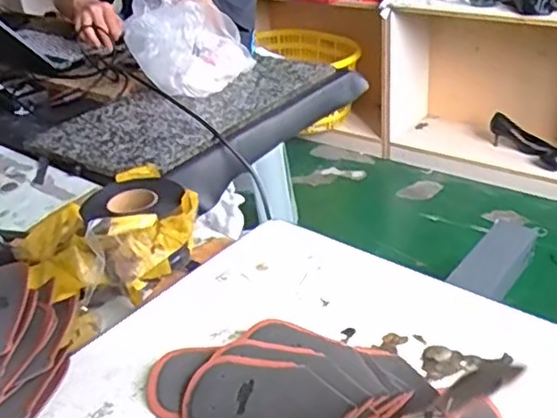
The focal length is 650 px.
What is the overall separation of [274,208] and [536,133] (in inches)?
49.81

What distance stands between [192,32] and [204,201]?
317 mm

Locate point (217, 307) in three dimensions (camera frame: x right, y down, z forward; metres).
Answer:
(-0.059, 0.096, 0.638)

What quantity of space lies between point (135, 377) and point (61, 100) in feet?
2.636

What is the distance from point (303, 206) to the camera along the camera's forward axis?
2516 millimetres

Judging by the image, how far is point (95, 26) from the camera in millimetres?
1309

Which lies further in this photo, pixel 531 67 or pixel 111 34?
pixel 531 67

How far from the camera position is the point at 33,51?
4.873ft

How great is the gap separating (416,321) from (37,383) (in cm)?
33.8

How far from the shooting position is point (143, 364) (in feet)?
1.895

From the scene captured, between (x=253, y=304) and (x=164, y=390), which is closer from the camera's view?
(x=164, y=390)

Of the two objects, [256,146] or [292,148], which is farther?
[292,148]

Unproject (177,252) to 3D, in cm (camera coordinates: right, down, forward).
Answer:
(-11.3, 4.9, 72.9)

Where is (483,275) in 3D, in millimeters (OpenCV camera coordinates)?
(477, 156, 1511)

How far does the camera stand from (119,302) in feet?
2.244

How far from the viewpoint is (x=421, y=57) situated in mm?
2547

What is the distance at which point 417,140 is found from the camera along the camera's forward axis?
8.528ft

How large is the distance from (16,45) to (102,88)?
0.372 meters

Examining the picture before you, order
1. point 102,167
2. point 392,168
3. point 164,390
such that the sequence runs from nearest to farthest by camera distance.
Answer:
point 164,390 < point 102,167 < point 392,168

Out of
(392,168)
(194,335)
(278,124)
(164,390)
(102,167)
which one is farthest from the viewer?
(392,168)

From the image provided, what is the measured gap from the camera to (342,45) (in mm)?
2795

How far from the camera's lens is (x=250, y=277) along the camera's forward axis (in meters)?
0.683

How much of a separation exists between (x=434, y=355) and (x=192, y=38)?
2.394 feet
